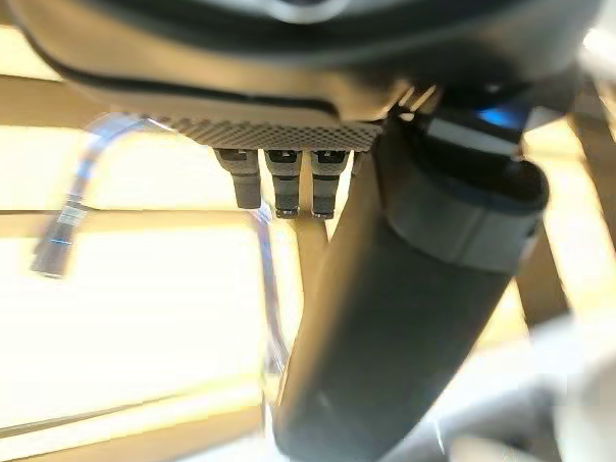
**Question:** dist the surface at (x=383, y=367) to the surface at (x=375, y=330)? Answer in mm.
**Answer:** 11 mm

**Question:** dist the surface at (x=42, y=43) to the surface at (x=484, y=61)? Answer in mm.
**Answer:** 74 mm

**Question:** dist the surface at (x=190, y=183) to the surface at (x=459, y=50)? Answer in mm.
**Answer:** 455 mm

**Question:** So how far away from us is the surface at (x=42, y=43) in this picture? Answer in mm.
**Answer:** 55 mm from the camera.

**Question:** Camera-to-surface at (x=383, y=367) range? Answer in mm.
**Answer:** 72 mm, roughly.

